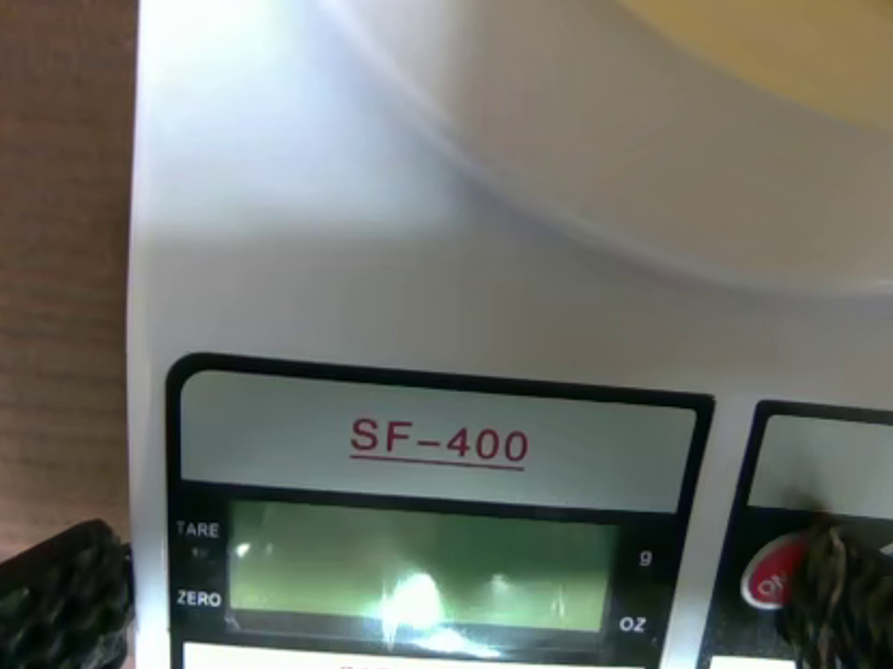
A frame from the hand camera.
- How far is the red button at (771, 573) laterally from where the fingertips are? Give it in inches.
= right 1.7
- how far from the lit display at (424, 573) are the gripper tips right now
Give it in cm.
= 0.6
